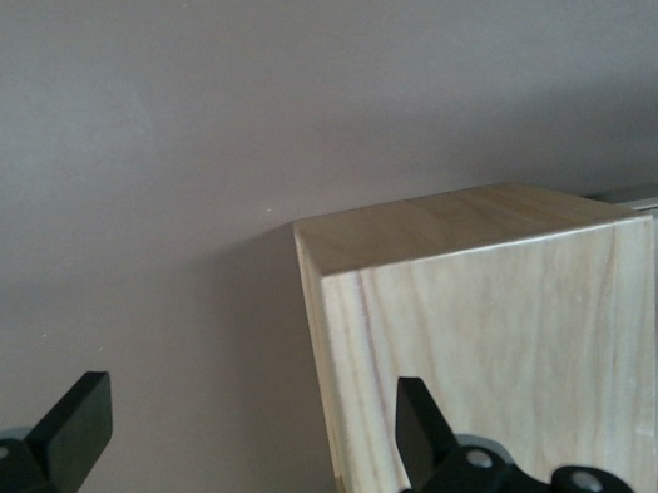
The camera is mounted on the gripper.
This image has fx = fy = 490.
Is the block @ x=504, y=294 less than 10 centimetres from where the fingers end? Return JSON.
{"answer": false}

